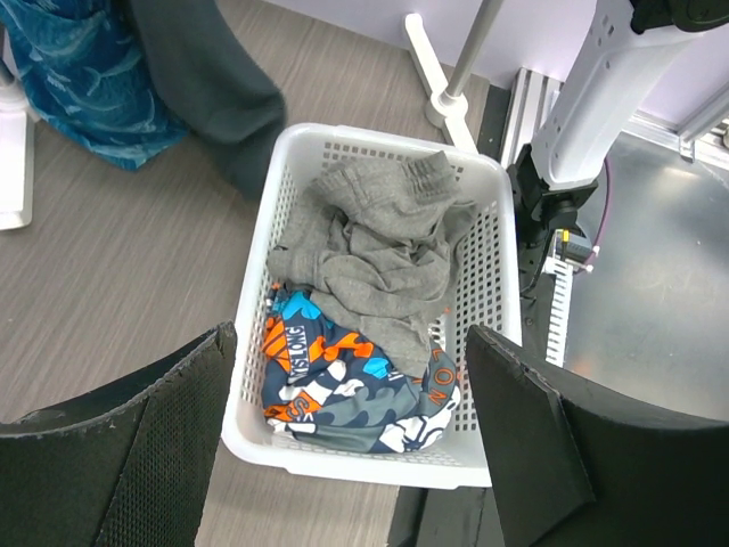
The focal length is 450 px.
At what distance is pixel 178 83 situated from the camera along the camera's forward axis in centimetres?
42.3

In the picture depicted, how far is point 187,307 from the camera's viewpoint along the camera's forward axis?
495 millimetres

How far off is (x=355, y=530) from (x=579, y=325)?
0.36m

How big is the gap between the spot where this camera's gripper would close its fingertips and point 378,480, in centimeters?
25.7

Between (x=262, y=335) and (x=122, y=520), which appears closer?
(x=122, y=520)

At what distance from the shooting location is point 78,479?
63 mm

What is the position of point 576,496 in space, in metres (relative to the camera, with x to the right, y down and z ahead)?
(0.036, 0.037, 0.075)

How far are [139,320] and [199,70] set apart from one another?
0.27 metres

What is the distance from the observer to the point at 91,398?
8.5cm

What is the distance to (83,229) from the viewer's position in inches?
20.07

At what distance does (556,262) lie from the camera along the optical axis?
23.48 inches

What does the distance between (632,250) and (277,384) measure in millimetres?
528

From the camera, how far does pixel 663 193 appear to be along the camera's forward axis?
68.2 cm

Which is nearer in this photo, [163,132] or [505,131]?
[163,132]

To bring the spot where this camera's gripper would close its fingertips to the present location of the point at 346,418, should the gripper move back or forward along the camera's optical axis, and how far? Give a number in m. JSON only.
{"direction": "forward", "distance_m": 0.253}

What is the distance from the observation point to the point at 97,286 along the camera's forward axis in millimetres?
486

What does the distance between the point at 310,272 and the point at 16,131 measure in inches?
15.84

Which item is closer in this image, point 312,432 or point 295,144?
point 312,432

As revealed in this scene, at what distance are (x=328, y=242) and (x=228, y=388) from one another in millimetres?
348

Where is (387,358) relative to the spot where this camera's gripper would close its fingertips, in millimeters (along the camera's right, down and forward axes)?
(25, 64, 296)

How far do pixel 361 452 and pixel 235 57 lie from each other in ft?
1.23

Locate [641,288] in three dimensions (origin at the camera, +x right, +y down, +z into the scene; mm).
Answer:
(377, 18, 605)

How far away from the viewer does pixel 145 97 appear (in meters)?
0.49

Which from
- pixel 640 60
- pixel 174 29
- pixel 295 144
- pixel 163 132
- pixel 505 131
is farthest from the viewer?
pixel 505 131

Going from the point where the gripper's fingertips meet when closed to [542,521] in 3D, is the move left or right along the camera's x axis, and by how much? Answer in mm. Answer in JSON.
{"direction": "right", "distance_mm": 39}

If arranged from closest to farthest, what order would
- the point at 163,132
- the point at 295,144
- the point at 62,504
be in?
1. the point at 62,504
2. the point at 295,144
3. the point at 163,132

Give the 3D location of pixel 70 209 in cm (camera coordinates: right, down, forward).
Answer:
(-34.5, -7.8, 51.7)
